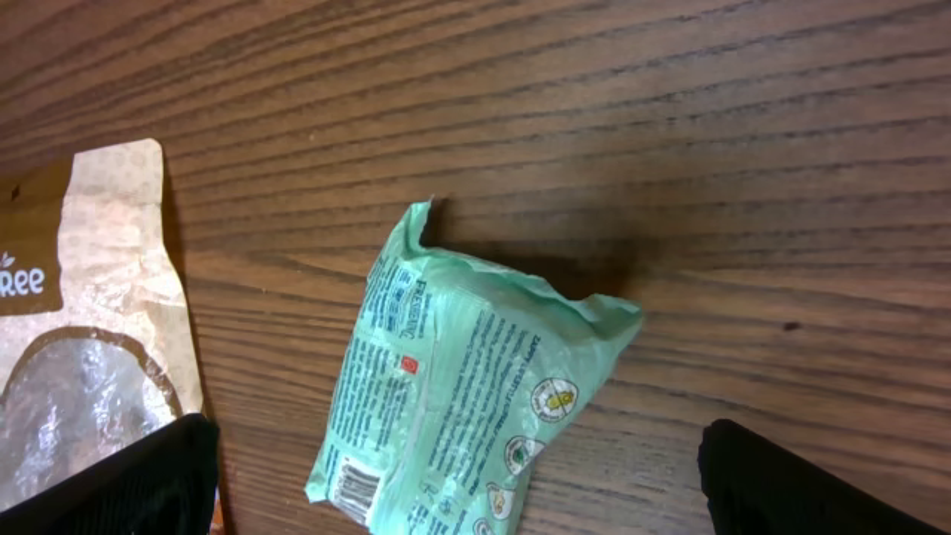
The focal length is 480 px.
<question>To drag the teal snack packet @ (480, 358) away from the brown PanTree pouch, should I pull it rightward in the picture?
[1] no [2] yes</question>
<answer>2</answer>
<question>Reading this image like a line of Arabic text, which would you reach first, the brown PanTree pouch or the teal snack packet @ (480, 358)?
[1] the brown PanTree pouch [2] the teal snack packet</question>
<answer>2</answer>
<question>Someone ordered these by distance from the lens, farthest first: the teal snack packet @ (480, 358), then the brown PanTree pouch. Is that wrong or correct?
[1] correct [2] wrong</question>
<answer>2</answer>
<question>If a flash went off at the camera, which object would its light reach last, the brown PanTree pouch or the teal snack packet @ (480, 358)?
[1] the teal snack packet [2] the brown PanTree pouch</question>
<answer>2</answer>
